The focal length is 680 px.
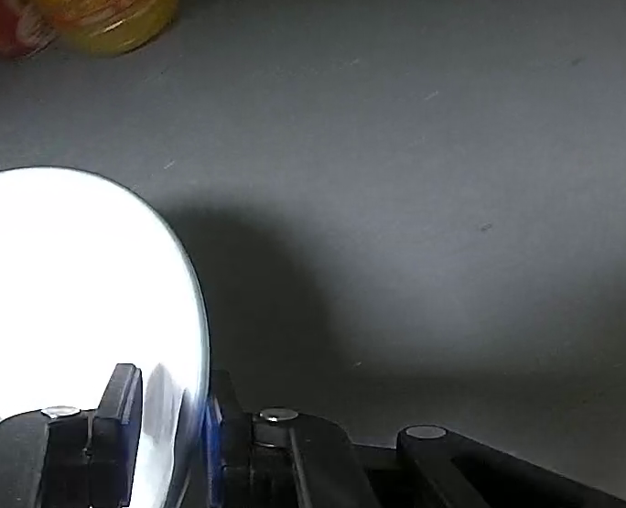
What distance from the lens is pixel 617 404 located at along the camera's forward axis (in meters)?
0.231

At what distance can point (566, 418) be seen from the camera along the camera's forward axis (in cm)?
23.4

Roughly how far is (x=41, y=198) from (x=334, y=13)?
0.213 meters

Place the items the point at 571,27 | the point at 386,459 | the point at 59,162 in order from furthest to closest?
the point at 59,162, the point at 571,27, the point at 386,459

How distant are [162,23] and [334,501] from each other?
321 millimetres

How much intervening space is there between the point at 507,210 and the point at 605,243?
4.3 cm

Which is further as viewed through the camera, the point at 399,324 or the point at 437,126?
the point at 437,126

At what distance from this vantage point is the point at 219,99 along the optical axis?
0.325m

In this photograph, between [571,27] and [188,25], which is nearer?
[571,27]

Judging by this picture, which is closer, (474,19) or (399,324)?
(399,324)

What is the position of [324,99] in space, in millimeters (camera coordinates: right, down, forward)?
(6, -71, 310)

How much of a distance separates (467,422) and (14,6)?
12.36 inches

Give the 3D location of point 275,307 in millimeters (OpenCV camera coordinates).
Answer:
(-15, 22, 276)

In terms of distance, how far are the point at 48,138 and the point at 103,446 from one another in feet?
0.928

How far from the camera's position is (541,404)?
238mm

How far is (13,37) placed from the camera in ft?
1.155

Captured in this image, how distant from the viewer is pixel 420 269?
0.268m

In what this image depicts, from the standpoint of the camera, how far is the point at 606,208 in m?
0.261

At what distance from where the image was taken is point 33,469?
7.5 centimetres

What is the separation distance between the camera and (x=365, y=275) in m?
0.273

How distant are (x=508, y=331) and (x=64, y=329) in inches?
6.44

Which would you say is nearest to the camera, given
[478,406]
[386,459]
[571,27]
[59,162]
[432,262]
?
[386,459]

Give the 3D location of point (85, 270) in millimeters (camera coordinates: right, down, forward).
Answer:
(-56, 4, 162)
